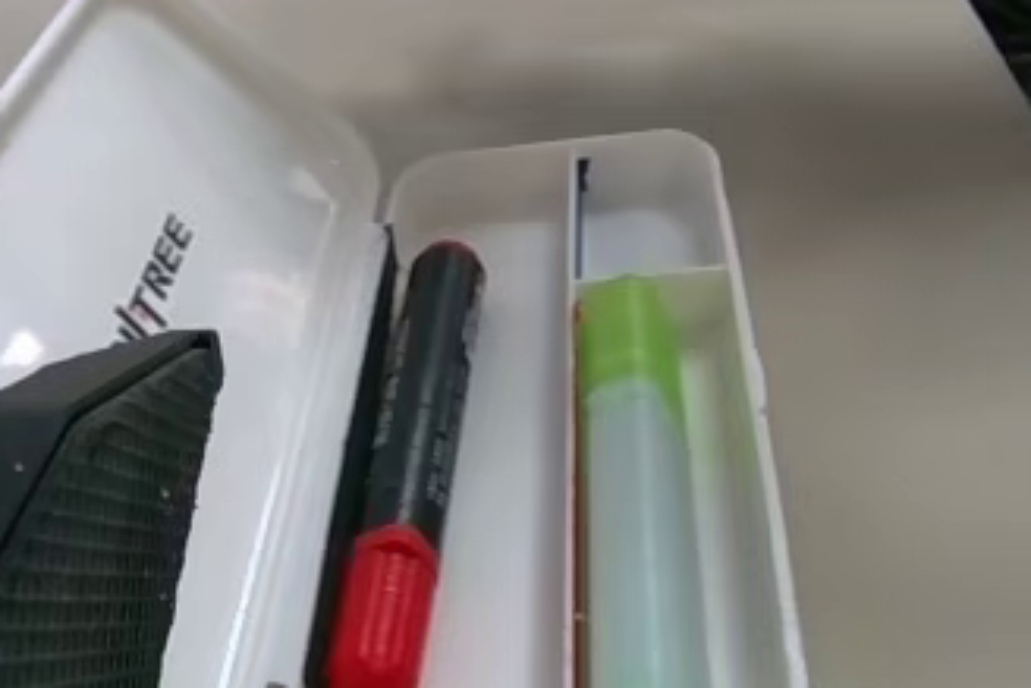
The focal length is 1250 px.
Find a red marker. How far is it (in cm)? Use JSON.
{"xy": [410, 488], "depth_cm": 23.4}
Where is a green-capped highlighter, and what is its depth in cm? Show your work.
Pixel: (645, 554)
Edges: (585, 550), (698, 547)
Size in the image = √((698 - 585)² + (550 - 547)²) = 113 px
Actual size ≈ 2.1 cm
Distance from the camera = focal length × actual size / size in the image = 1250 × 2.1 / 113 = 23.2 cm
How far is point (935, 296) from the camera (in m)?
0.287
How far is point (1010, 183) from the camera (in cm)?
31.3
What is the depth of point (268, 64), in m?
0.312
